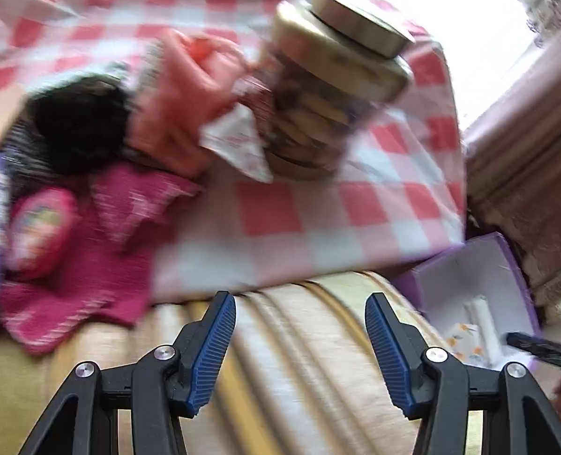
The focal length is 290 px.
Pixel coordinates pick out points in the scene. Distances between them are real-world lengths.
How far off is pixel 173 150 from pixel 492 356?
0.580m

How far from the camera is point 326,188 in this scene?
294mm

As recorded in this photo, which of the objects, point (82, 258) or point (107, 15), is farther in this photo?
point (107, 15)

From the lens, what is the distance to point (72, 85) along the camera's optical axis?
156 mm

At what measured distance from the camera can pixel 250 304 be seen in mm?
192

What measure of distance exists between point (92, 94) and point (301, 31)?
165 millimetres

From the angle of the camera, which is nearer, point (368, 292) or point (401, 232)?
point (368, 292)

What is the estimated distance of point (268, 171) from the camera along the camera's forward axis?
0.903 feet

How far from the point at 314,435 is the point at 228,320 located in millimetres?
67

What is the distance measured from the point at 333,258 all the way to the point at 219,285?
107 millimetres

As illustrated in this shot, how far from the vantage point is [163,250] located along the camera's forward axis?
0.201m

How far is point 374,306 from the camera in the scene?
0.332 feet

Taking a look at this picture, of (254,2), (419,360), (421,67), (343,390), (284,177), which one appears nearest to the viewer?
(419,360)

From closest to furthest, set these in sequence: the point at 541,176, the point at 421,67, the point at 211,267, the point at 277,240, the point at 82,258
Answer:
1. the point at 82,258
2. the point at 211,267
3. the point at 277,240
4. the point at 421,67
5. the point at 541,176

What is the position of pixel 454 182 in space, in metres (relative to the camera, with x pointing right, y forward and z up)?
(0.278, 0.399, 0.072)

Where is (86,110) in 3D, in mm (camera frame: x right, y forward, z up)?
(-149, 170, 87)

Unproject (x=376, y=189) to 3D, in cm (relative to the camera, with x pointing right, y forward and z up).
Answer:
(11.3, 32.7, 4.5)

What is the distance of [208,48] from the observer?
0.192 metres

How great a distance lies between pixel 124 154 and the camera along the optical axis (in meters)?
0.197

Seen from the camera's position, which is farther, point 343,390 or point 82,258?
point 82,258

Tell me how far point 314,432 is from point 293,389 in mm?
25

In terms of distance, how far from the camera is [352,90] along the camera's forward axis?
0.193 meters

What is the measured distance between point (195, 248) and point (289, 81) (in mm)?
148
